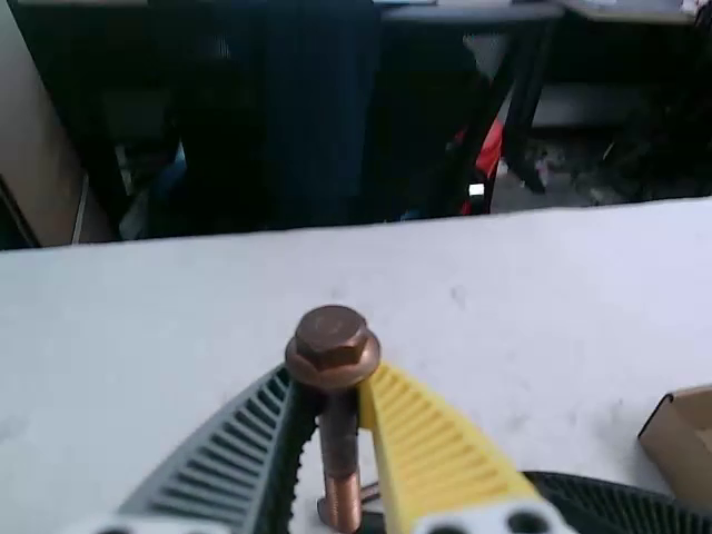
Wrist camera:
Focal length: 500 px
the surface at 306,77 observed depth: 63 cm
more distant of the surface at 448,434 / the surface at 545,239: the surface at 545,239
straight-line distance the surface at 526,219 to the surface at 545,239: 4 cm
